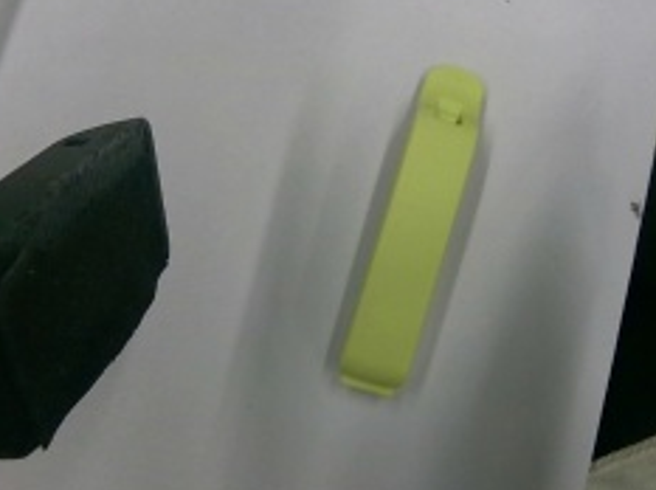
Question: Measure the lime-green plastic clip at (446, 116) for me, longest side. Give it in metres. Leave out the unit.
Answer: 0.067

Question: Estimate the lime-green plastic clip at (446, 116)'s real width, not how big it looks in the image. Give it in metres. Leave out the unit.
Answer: 0.013

